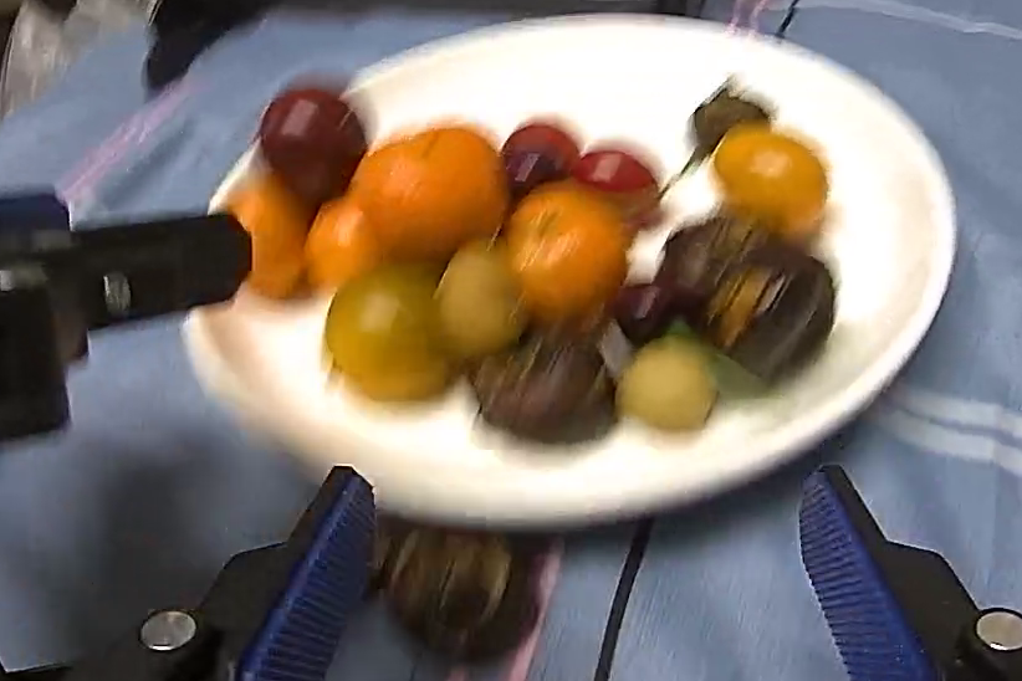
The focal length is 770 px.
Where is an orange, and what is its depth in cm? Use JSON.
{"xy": [430, 190], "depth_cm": 20.2}
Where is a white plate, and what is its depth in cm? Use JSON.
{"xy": [630, 83], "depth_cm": 33.2}
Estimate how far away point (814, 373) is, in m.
0.204
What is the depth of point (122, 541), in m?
0.191
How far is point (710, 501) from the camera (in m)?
0.193
